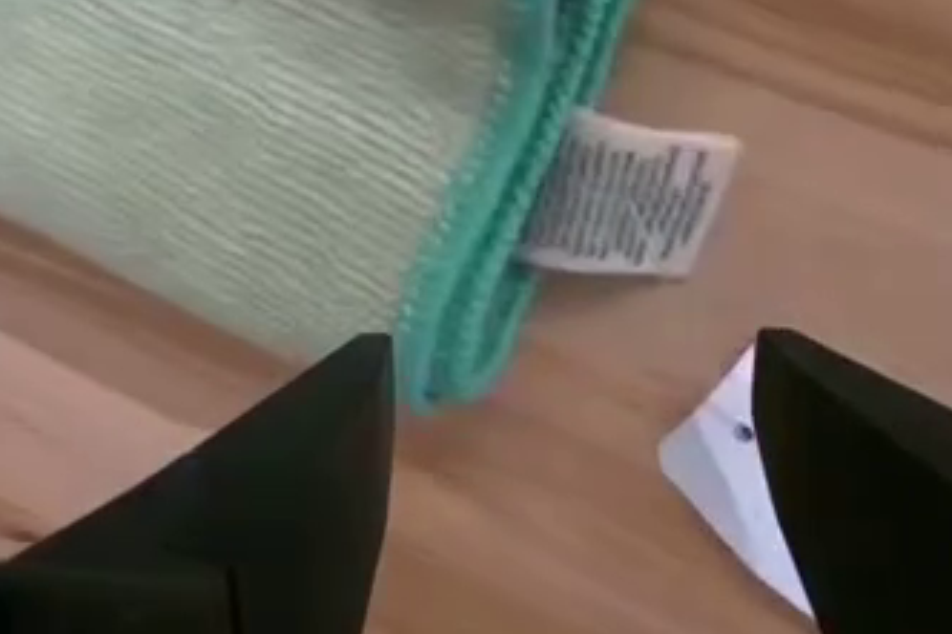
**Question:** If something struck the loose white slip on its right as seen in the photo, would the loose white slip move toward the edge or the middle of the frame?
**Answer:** the middle

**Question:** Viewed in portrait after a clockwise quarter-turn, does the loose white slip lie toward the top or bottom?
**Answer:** bottom

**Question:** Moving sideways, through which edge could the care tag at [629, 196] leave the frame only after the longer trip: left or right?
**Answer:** left

